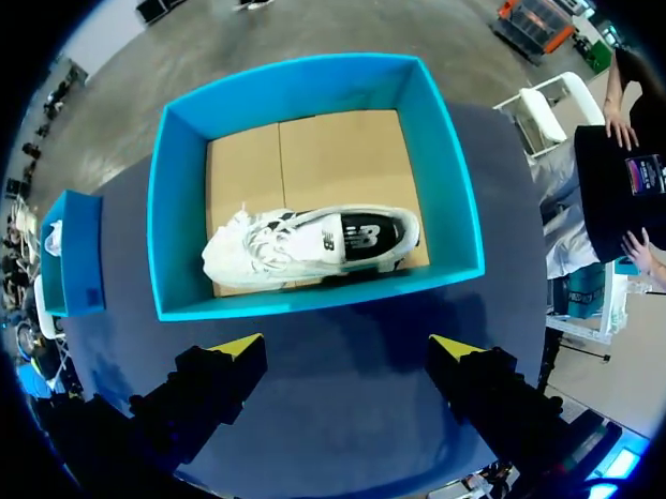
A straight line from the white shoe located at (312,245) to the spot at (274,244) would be 43 mm long.
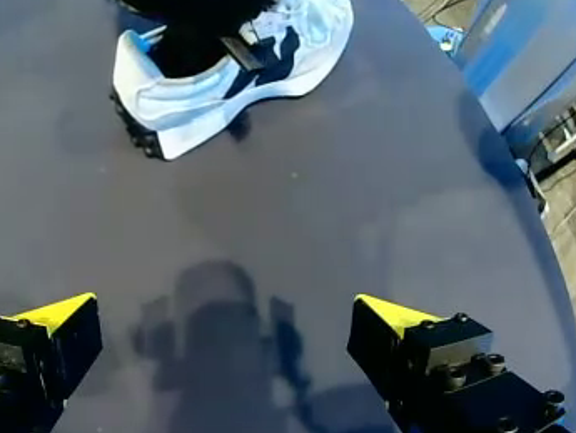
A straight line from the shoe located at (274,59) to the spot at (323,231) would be 164 mm long.
